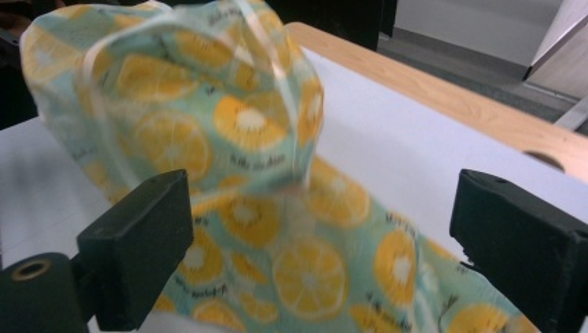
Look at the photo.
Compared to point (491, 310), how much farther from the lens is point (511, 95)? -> 115.8 centimeters
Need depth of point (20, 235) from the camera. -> 32.7 centimeters
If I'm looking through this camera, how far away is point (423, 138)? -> 35.9 centimeters
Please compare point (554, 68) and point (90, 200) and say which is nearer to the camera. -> point (90, 200)
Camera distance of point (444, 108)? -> 42.4 centimeters
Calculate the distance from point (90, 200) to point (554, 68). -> 191.4 centimeters
